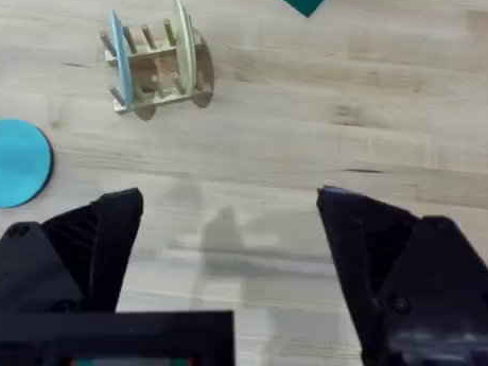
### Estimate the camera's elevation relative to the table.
495 millimetres

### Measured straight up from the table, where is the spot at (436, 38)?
0 millimetres

